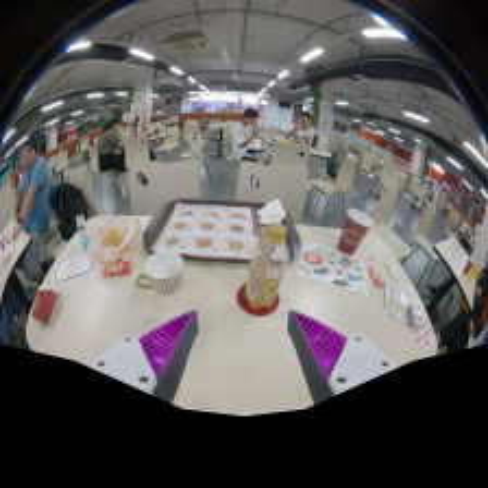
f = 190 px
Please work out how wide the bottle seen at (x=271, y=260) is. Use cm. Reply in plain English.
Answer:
5 cm
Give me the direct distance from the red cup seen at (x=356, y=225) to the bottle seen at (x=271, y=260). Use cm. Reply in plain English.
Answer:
My estimate is 34 cm.
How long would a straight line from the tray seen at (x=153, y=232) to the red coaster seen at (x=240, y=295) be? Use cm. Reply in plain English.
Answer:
It's about 30 cm.
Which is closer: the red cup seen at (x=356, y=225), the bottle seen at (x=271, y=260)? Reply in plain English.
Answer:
The bottle.
